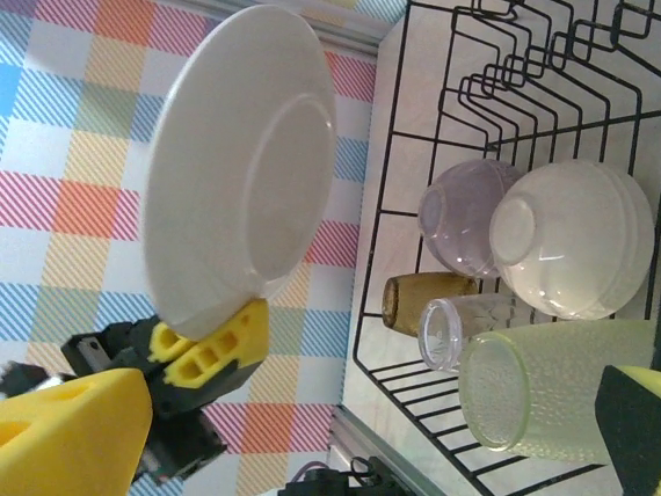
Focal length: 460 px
To get my fingers lined up with the cream bowl located at (569, 235), which way and how far do I move sideways (mm)?
Answer:
121 right
To get my fingers lined up with the pebbled pale yellow-green cup located at (546, 387), which way and how far do I move sideways (mm)?
Answer:
81 right
how far forward along the approach axis is the pebbled pale yellow-green cup located at (546, 387) relative to the finger tips
In mm, please.
Answer:
85
How deep is the cream bowl located at (569, 235) relative to the fingertips, in the gripper's pointing direction (mm)?
Answer:
175
